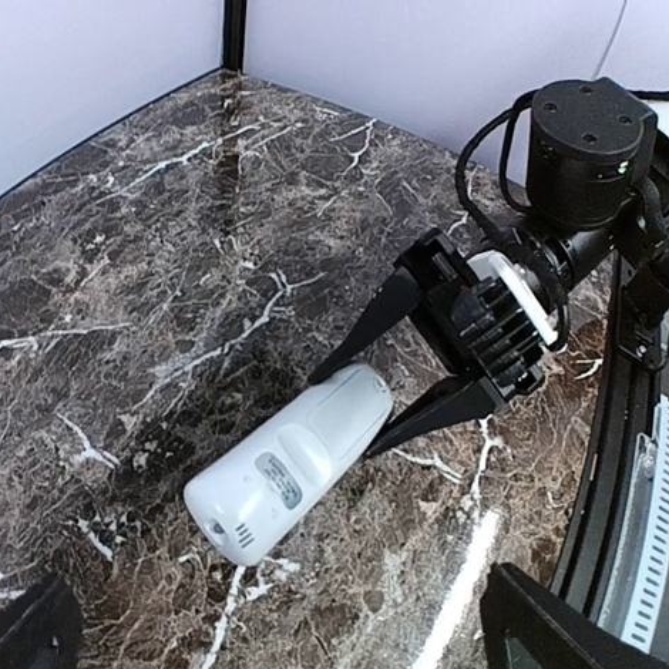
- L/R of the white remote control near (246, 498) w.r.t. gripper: left
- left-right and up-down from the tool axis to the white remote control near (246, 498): left by 0.5 in, down by 2.0 in
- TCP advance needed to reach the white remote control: 3.6 in
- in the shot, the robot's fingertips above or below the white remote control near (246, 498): below
